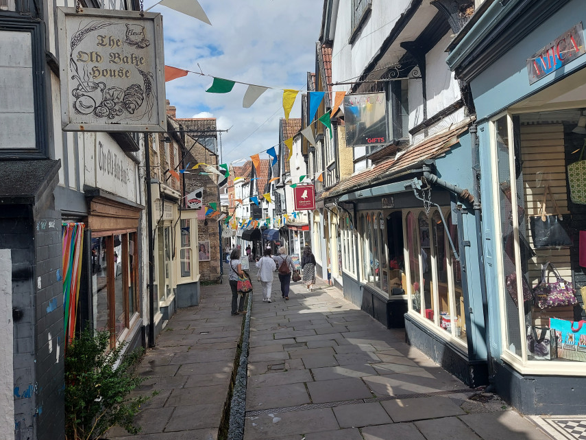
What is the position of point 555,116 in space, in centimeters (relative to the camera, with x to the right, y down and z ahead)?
(288, -114, 537)

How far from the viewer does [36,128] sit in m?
4.14

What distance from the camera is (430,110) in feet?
26.4

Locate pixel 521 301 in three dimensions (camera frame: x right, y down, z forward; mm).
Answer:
(2487, 888, 5385)

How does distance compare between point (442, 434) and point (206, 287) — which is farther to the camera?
point (206, 287)

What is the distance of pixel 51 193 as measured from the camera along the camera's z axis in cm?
414

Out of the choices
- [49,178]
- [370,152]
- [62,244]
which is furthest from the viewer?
[370,152]

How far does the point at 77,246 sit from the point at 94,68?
1.88m

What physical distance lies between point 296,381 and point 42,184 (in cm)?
461

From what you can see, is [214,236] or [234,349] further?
[214,236]

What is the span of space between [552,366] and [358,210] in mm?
8329

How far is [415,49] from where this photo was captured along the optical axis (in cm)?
818

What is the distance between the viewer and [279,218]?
129ft

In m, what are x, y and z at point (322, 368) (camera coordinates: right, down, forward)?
(0.45, 2.25, 7.64)

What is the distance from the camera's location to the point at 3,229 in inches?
145

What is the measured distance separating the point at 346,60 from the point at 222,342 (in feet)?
25.9

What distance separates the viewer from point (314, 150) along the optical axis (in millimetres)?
23855

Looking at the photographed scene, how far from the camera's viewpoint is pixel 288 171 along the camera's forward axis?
36703 mm

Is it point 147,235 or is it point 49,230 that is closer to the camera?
point 49,230

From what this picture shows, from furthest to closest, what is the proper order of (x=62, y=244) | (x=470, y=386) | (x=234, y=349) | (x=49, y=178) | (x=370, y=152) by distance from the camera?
(x=370, y=152) > (x=234, y=349) > (x=470, y=386) > (x=62, y=244) > (x=49, y=178)

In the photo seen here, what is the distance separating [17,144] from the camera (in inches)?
161

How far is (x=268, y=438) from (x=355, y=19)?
953cm

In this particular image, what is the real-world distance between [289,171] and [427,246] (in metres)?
27.7
